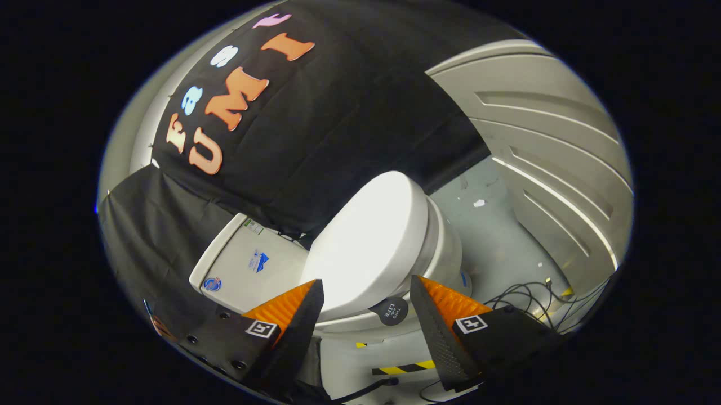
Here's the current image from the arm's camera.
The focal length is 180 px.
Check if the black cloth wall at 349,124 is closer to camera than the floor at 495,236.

no

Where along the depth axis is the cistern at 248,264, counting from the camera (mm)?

469 mm

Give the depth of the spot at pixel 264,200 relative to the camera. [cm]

127.4 cm

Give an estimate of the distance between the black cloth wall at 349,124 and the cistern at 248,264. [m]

0.877 m

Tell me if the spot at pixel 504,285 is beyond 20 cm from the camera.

yes

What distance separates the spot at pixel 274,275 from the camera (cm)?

51.0 cm

